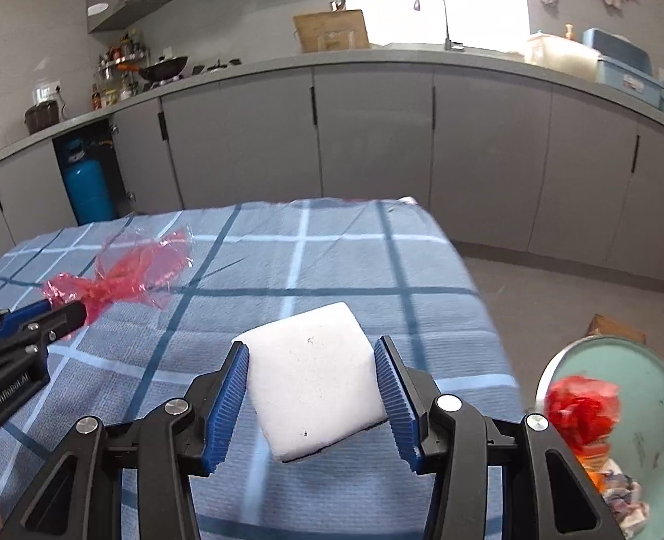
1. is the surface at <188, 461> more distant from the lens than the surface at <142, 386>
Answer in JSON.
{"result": false}
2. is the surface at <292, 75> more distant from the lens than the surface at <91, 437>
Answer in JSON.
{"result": true}
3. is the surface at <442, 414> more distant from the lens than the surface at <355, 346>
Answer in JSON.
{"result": false}
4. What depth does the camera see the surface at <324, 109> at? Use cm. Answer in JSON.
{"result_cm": 103.4}
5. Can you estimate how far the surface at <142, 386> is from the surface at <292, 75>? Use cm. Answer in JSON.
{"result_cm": 112.6}
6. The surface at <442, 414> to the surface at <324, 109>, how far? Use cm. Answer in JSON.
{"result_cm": 114.2}
